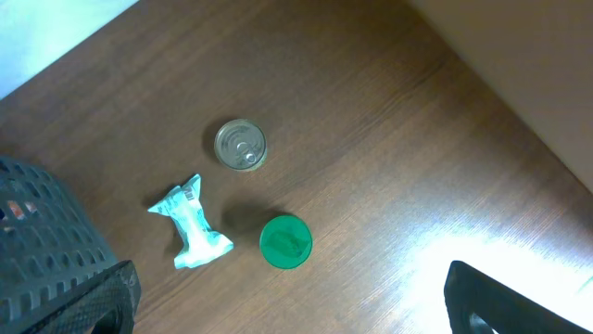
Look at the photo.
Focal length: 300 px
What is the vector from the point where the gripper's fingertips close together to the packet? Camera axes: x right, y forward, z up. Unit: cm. (-11.9, 31.7, -7.4)
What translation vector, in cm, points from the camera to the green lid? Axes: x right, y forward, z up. (-1.1, 37.0, -9.1)
